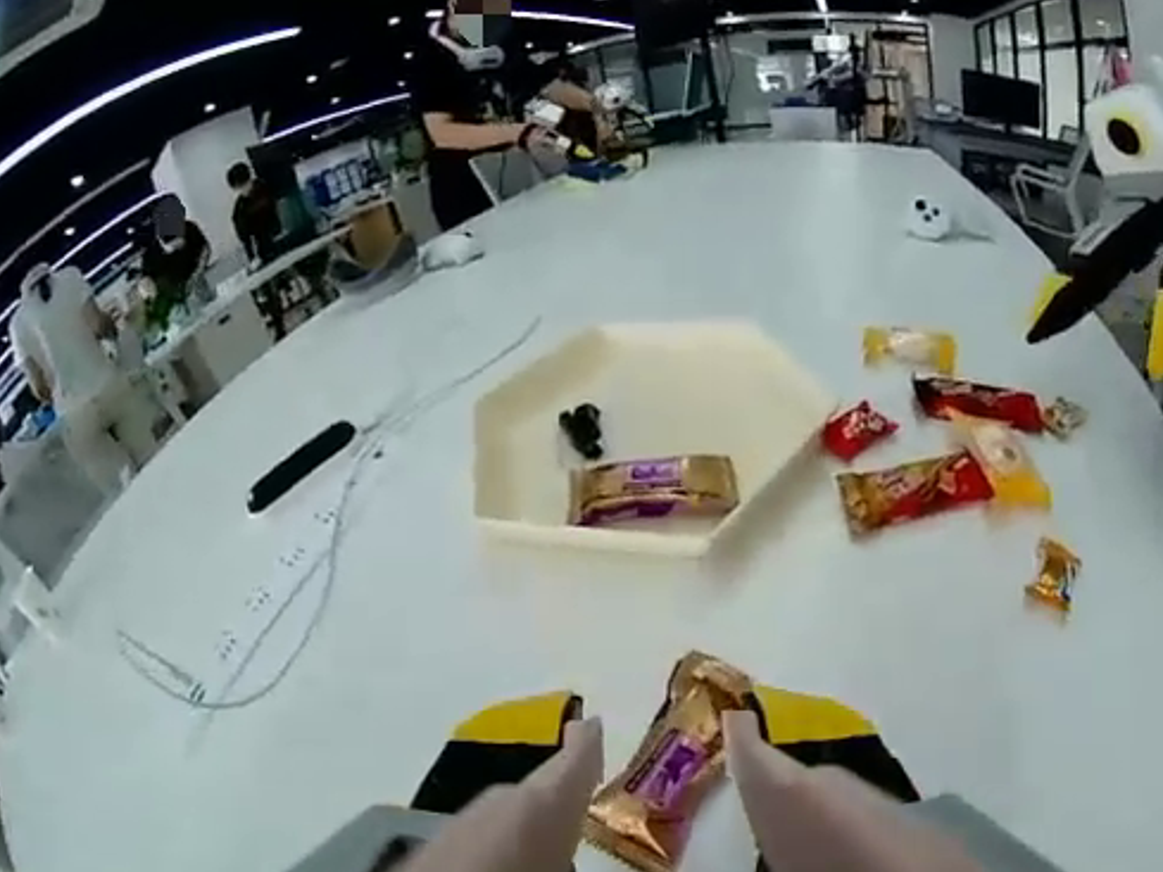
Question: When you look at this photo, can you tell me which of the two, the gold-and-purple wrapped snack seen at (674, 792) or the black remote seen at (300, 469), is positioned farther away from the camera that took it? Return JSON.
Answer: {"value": "black remote"}

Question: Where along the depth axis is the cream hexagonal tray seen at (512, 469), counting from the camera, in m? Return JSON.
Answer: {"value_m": 0.289}

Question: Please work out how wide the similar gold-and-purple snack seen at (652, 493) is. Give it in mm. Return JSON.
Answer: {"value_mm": 30}

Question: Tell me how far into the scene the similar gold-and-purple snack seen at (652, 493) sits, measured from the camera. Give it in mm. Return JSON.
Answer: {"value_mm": 239}

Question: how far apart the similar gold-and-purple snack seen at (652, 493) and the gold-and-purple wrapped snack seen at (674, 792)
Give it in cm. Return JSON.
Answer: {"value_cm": 13.7}

